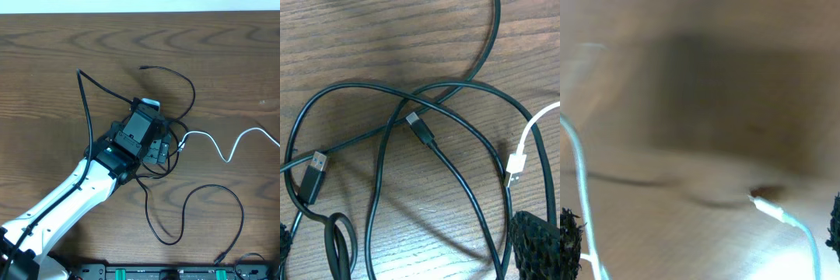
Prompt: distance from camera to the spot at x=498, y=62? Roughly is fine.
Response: Roughly 224mm.

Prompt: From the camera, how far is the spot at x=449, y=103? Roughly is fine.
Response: The depth is 214mm.

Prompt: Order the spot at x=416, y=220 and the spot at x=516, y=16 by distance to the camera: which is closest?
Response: The spot at x=416, y=220, I think.

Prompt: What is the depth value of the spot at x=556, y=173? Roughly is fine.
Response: Depth: 214mm.

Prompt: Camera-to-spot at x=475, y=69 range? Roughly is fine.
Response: 216mm.

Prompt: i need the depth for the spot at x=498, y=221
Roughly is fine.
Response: Roughly 203mm.

